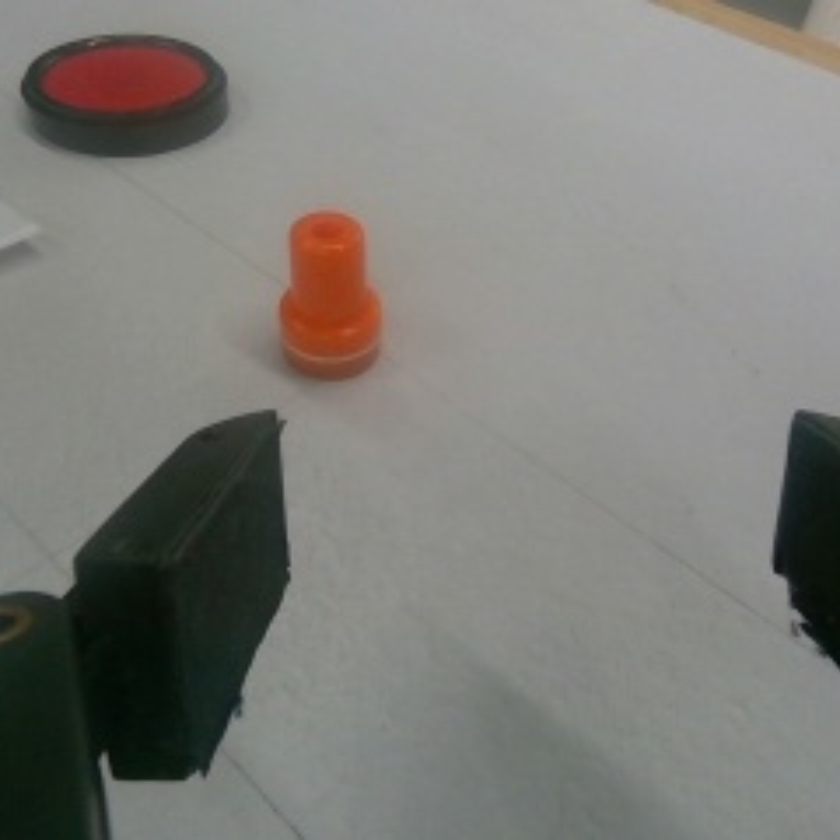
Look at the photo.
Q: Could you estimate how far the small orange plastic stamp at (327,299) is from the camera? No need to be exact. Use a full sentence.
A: From where the picture was taken, the small orange plastic stamp at (327,299) is about 7 inches away.
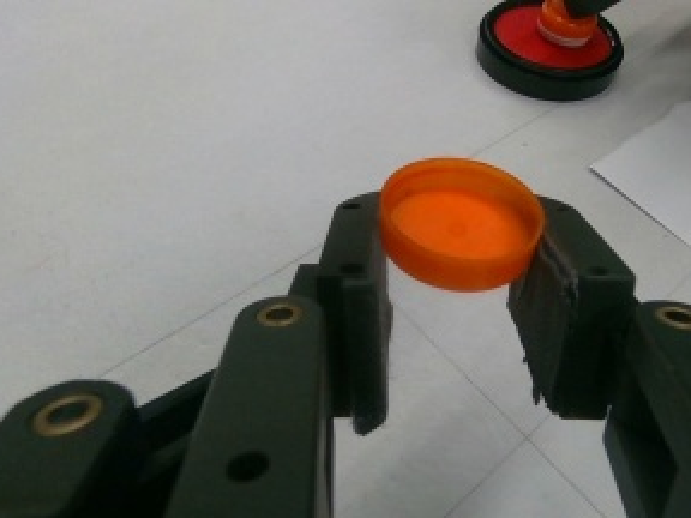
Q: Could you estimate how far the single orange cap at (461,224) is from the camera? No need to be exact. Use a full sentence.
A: From where the picture was taken, the single orange cap at (461,224) is about 4 inches away.
